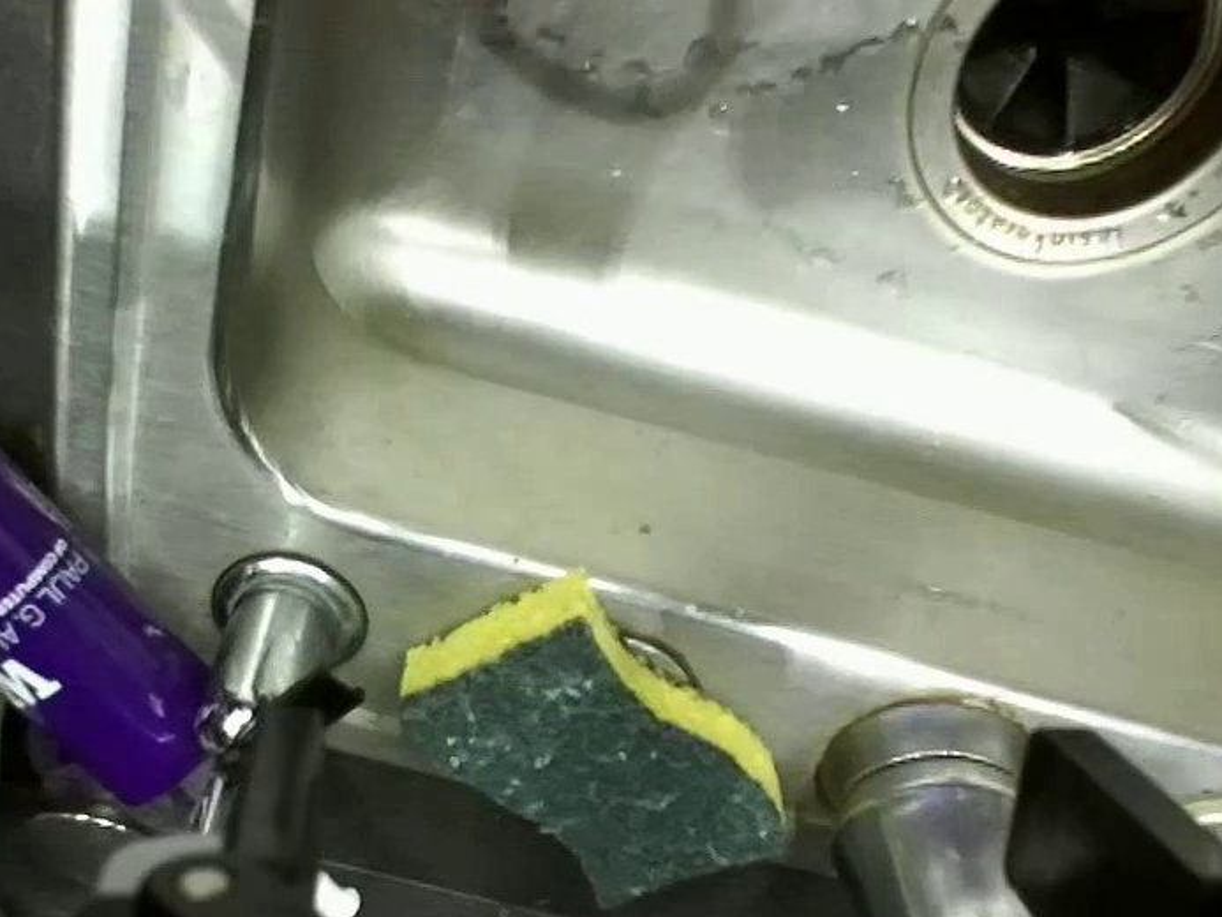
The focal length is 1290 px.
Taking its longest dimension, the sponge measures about 4.4 inches.
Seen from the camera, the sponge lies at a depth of 14.7 inches.
